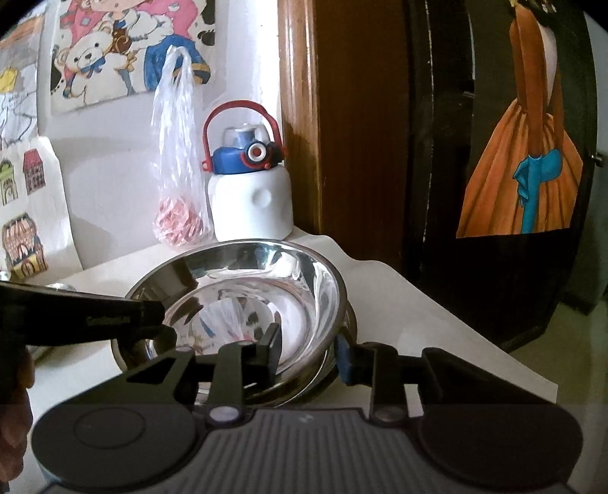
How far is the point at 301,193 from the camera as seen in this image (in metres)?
0.410

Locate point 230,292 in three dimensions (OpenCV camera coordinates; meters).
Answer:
(-0.058, 0.021, 0.204)

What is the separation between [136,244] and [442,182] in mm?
565

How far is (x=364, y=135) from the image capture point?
392 mm

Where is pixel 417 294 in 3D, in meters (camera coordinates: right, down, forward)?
(0.106, 0.029, 0.257)

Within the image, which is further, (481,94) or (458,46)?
(481,94)

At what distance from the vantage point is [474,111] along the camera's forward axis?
17.00 inches

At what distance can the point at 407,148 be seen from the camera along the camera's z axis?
459 millimetres

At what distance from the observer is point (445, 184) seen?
1.630 feet

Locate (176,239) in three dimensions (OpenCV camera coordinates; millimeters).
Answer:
(-182, -34, 357)

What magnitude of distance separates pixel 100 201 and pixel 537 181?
0.955 m

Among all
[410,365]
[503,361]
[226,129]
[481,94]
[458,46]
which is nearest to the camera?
[410,365]

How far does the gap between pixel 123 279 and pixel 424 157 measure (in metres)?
0.535

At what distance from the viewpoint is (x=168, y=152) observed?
28.8cm

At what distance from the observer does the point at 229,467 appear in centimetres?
3.9

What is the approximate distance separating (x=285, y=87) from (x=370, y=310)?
331mm

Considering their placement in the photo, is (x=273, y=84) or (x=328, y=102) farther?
(x=273, y=84)

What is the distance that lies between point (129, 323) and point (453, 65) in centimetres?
61.0

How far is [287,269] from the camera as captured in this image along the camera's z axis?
0.205 m

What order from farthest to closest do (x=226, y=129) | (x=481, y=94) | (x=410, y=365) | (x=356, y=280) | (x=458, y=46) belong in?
(x=481, y=94)
(x=458, y=46)
(x=226, y=129)
(x=356, y=280)
(x=410, y=365)

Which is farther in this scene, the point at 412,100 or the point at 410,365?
the point at 412,100

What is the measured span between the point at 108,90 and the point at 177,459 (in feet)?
1.476

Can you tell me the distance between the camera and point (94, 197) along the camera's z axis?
0.319 m
